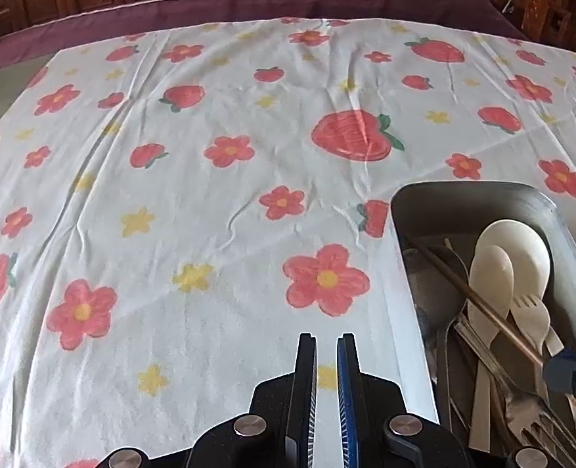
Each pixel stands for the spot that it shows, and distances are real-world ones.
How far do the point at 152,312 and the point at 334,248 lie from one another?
13.1 cm

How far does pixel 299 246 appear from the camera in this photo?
0.919 ft

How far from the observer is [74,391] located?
0.705 ft

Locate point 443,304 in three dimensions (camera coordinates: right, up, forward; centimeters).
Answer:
(10.0, -4.5, 24.4)

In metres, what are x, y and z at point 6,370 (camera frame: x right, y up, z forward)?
(-0.200, -0.092, 0.221)

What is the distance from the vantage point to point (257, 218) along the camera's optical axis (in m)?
0.299

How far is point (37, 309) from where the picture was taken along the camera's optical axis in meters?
0.252

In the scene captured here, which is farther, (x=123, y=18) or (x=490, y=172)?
(x=123, y=18)

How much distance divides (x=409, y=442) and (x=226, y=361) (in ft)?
0.565

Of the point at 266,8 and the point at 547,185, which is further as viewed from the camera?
the point at 266,8

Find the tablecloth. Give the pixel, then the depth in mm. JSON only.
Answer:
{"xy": [196, 194], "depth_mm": 317}

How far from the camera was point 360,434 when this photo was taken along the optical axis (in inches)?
2.96

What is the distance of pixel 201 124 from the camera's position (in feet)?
1.241

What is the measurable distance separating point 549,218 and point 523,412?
0.131m

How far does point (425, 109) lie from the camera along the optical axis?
0.388 m

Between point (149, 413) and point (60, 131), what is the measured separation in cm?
33.7

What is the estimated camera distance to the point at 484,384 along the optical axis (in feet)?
0.650

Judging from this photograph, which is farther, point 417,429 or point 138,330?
point 138,330
